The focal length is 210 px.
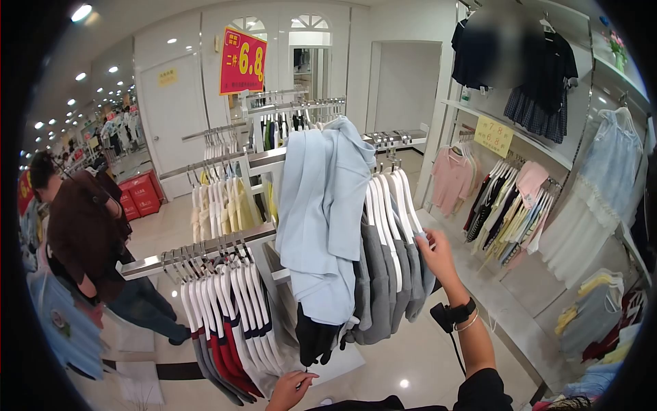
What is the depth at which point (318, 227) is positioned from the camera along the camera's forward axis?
13.85 inches

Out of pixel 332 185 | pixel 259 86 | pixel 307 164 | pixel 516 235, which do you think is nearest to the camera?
pixel 307 164

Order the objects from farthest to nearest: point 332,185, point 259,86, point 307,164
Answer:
point 259,86 > point 332,185 > point 307,164

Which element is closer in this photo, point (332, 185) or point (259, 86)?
point (332, 185)

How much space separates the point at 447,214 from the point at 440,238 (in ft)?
4.687

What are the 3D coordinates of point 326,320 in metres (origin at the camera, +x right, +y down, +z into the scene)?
(-0.024, 0.201, 0.322)

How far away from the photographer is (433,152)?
2085 millimetres

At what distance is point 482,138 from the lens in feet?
3.945

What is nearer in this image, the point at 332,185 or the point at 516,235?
the point at 332,185

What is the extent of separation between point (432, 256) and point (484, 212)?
1.183 m

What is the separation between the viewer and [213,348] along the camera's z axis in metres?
0.320

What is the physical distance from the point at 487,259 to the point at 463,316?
56.03 inches

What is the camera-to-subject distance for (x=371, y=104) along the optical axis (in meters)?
3.099

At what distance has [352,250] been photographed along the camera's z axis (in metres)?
0.369

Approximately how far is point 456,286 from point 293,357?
454 millimetres

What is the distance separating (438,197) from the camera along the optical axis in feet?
5.765

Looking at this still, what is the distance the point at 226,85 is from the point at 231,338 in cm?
65.6

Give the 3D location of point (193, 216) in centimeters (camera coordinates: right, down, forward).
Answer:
(-53.5, 5.1, 63.7)

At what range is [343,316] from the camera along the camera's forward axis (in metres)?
0.334

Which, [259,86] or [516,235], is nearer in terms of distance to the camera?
[259,86]

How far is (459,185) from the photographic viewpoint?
1468 millimetres

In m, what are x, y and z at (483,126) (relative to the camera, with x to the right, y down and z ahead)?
(0.988, -0.524, 1.156)

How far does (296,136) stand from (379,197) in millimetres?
213
